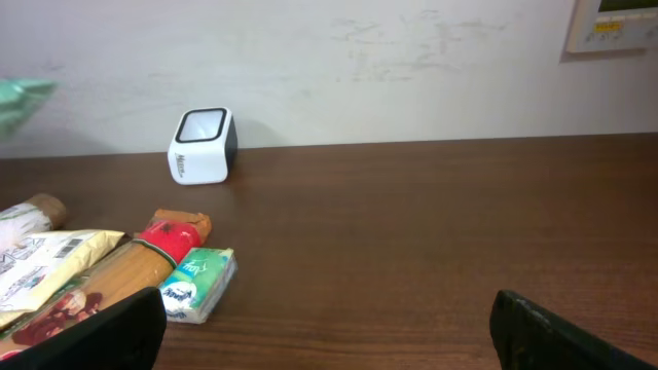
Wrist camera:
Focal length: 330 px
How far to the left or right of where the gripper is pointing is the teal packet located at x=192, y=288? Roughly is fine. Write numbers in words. Left twelve centimetres.
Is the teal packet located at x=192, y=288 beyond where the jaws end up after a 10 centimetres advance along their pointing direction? Yes.
